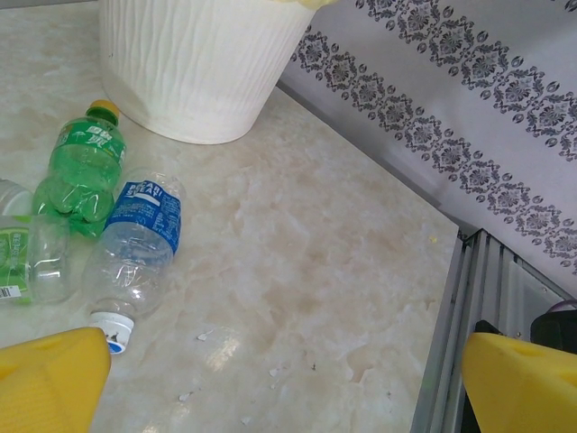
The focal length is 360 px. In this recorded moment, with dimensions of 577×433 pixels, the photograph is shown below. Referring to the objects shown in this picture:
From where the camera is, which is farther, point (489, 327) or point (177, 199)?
point (489, 327)

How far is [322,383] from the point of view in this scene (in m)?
0.337

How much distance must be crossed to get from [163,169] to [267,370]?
0.252 m

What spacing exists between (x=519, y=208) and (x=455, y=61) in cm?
26.5

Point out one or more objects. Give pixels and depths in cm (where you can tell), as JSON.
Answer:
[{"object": "clear blue-labelled bottle", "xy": [140, 239]}, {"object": "green bottle", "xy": [86, 167], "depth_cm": 30.6}]

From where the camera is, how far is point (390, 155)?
650 mm

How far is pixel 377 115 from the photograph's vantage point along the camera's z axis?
0.626m

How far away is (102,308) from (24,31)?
425 millimetres

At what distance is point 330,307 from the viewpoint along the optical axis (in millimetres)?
396

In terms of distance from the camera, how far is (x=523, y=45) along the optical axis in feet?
1.565

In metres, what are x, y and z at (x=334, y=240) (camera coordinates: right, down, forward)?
(0.068, 0.027, 0.463)

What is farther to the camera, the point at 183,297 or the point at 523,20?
the point at 523,20

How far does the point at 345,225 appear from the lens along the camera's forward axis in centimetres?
48.9

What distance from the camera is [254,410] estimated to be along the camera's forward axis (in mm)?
298

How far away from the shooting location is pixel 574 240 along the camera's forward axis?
1.872 feet

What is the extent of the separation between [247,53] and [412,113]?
340 millimetres

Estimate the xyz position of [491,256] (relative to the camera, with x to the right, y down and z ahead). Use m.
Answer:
(0.355, 0.063, 0.596)

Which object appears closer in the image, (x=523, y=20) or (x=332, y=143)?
(x=523, y=20)
